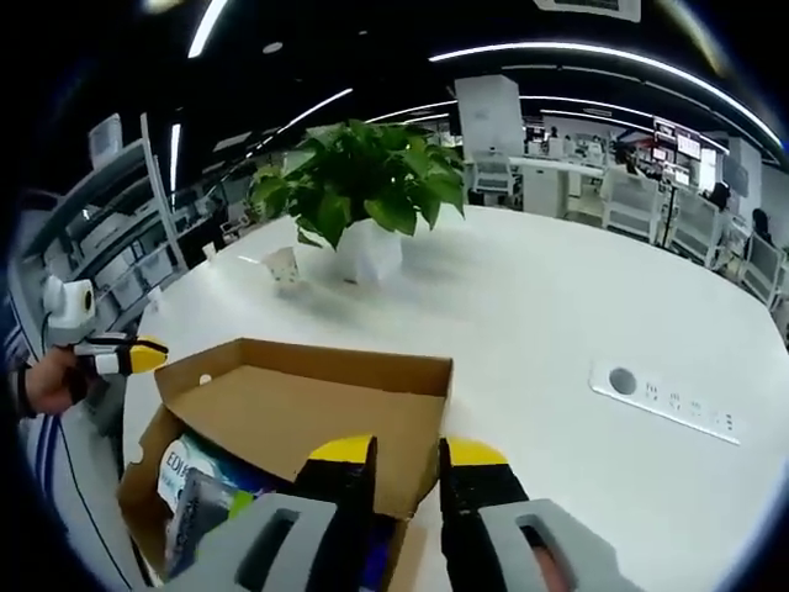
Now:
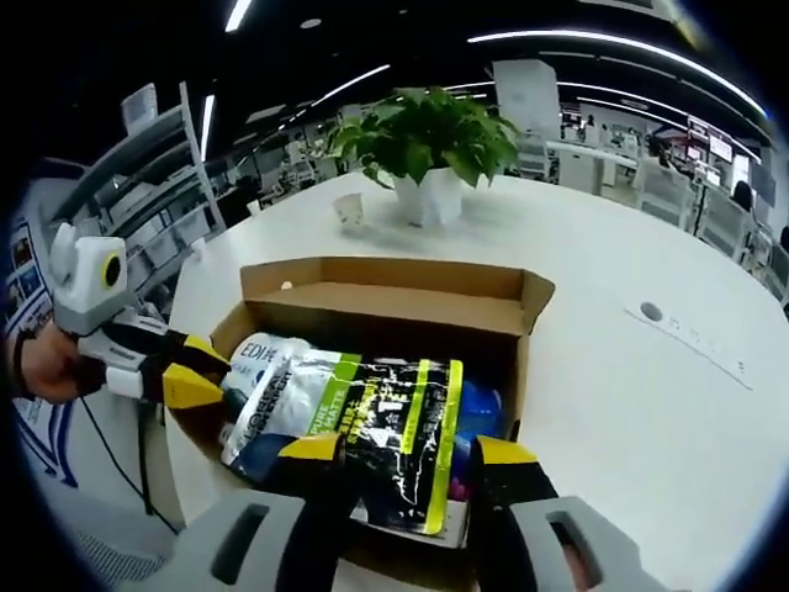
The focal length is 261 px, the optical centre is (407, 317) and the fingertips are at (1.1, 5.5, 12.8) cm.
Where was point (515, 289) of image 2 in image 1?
[440, 381]
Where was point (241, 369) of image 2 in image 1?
[167, 480]
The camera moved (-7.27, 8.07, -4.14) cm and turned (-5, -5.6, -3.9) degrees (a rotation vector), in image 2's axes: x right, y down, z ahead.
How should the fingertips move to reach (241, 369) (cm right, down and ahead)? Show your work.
Match in image 1: (167, 480)
Lens distortion: too large to triangulate
Depth by eye ≈ 21.1 cm
Right of the camera ≈ -16.0 cm
Down from the camera ≈ 5.0 cm
From the fingertips = (right, down, depth) − fingertips = (-16.0, 5.0, 21.1) − (1.1, 5.5, 12.8) = (-17.1, -0.5, 8.3) cm
Between the fingers? no
